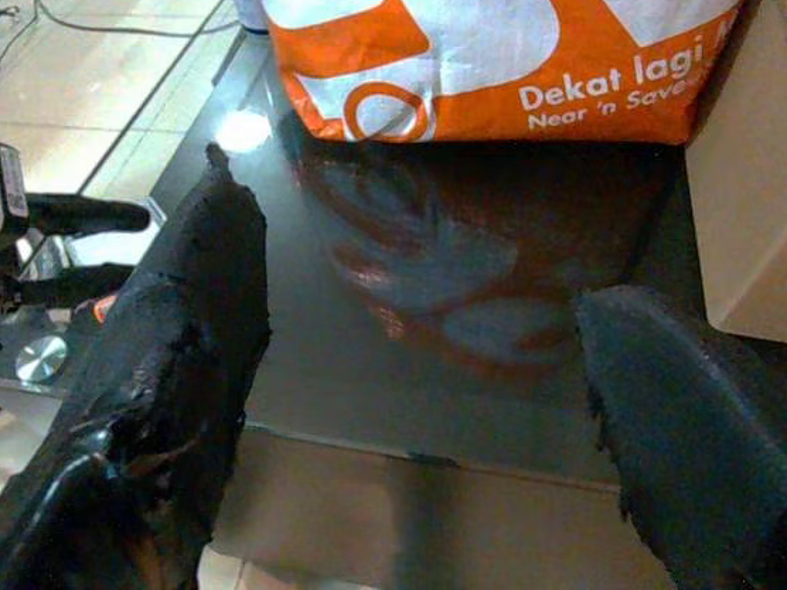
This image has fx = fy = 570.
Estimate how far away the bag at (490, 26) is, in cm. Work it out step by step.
True size ≈ 26.7 cm
Opposite edges: (271, 26), (729, 26)
Size in the image = 729 − 271 = 458 px
Distance = focal length × true size ÷ size in the image = 570 × 26.7 ÷ 458 = 33.2 cm
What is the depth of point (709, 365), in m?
0.07
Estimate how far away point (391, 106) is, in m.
0.36
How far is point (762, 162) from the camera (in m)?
0.26
